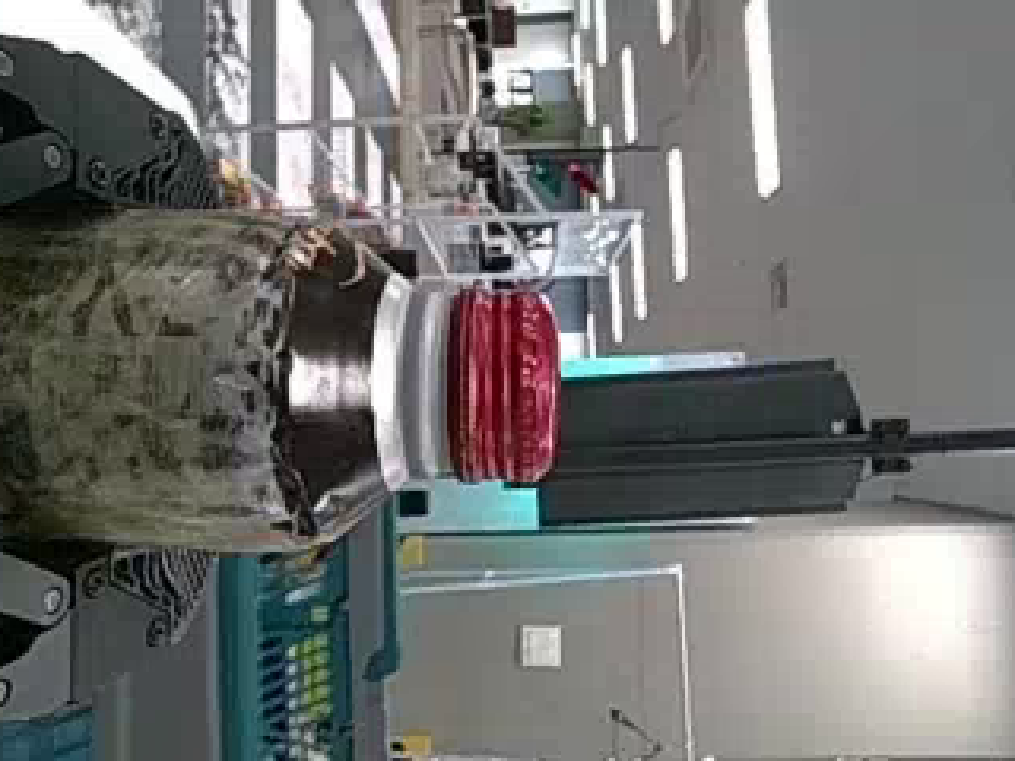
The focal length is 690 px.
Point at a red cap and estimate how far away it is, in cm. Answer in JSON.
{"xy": [502, 340], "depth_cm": 13.6}
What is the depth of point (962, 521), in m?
2.180
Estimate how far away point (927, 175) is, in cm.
275.3
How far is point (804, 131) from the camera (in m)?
3.761
